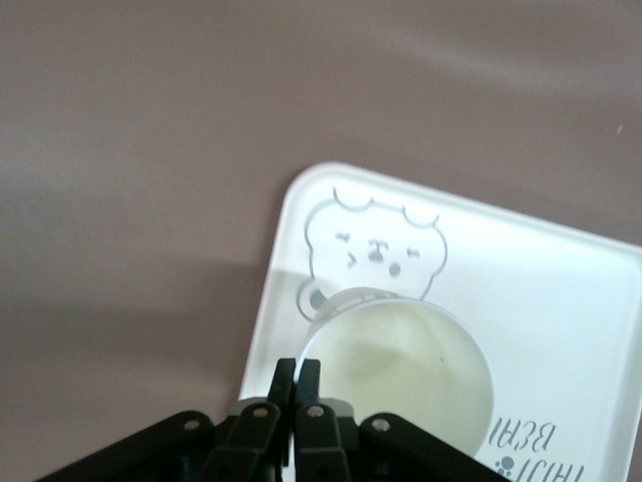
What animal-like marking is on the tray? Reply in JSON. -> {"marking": "grey line drawing of a cartoon animal with a winking face"}
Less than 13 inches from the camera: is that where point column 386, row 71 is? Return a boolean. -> true
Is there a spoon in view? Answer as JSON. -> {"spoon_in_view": false}
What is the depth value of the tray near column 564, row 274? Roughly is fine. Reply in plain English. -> Its depth is about 12 inches.
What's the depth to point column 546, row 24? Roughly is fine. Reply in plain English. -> Point column 546, row 24 sits about 11 inches away.
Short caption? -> Black gripper at a white cup on a tray
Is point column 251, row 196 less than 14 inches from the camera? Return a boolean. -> true
